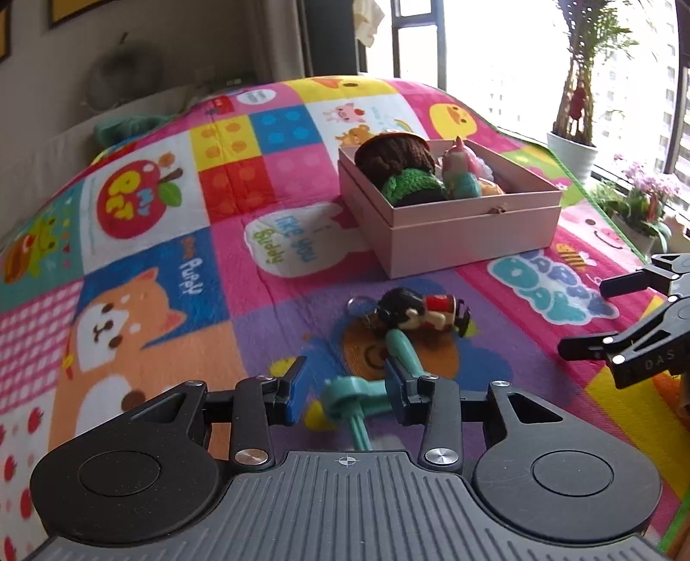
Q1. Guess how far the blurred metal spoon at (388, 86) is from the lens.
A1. This image doesn't seem to have a blurred metal spoon in it.

Q2. Locate a small doll with one point.
A2. (425, 313)

Q3. Estimate depth: the teal toy at (367, 391).
A3. 16 cm

Q4. I want the one farther from the camera, pixel (410, 521) or the play mat at (181, 276).
A4. the play mat at (181, 276)

